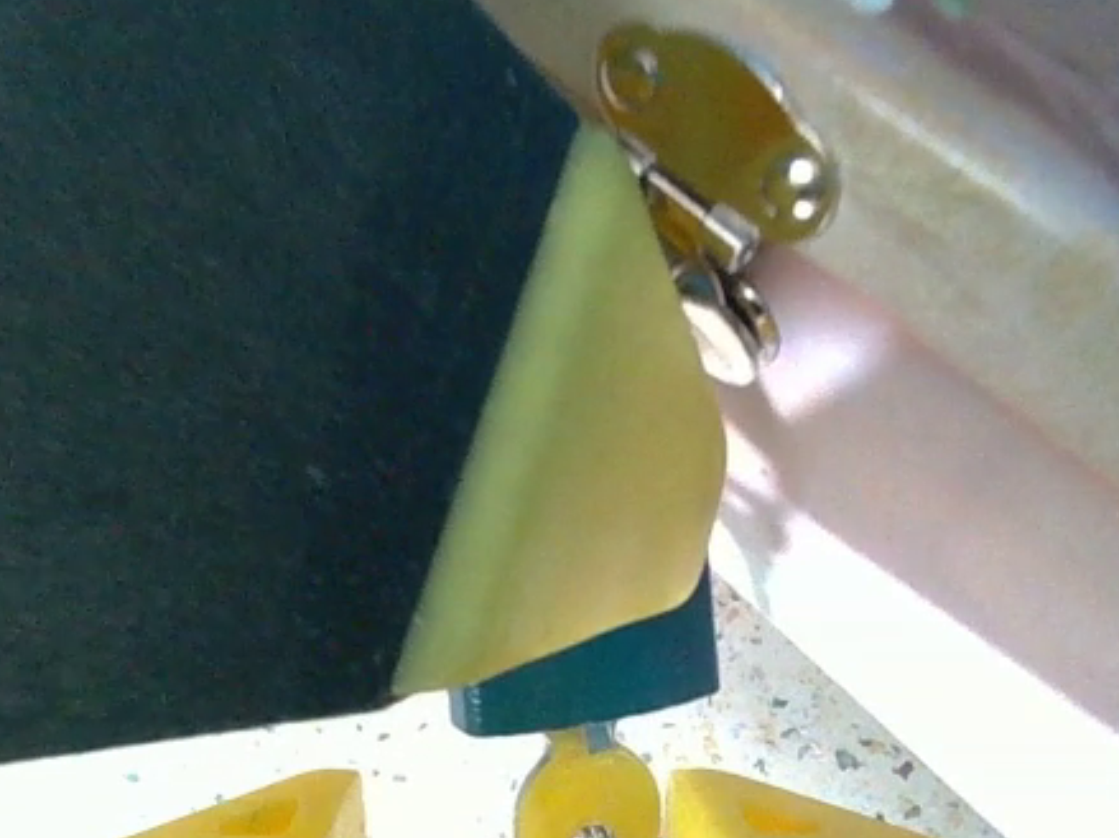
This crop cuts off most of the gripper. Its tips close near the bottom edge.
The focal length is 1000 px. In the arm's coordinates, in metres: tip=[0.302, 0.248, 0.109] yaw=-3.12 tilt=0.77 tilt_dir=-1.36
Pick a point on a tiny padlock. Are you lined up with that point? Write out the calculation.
Tiny padlock: pixel (592, 678)
Where the gripper would land if it went straight down: (523, 815)
Gap right in the image ≈ 0.009 m
Gap up in the image ≈ 0.012 m
Image right, in the arm's axes = (cos(yaw), sin(yaw)) = (cos(-3.12), sin(-3.12)) = (-1.000, -0.022)
Image up, in the arm's axes = (-sin(yaw), cos(yaw)) = (0.022, -1.000)
Move = gap right × image right + gap up × image up = 0.009 × (-1.000, -0.022) + 0.012 × (0.022, -1.000) = (-0.009, -0.012) m
Target = tip + move = (0.302, 0.248) + (-0.009, -0.012) = (0.293, 0.236) m
Distance to move = √((-0.009)² + (-0.012)²) = 0.015 m
Lined up (within 0.02 m)? 0.015 < 0.02, so yes
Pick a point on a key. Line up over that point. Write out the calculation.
Key: pixel (582, 811)
Where the gripper would land if it went straight down: (523, 815)
Gap right in the image ≈ 0.006 m
Gap up in the image ≈ 0.000 m
Image right, in the arm's axes = (cos(yaw), sin(yaw)) = (cos(-3.12), sin(-3.12)) = (-1.000, -0.022)
Image up, in the arm's axes = (-sin(yaw), cos(yaw)) = (0.022, -1.000)
Move = gap right × image right + gap up × image up = 0.006 × (-1.000, -0.022) + 0.000 × (0.022, -1.000) = (-0.006, 0.000) m
Target = tip + move = (0.302, 0.248) + (-0.006, 0.000) = (0.296, 0.248) m
Distance to move = √((-0.006)² + 0.000²) = 0.006 m
Lined up before moving (within 0.02 m)? 0.006 < 0.02, so yes
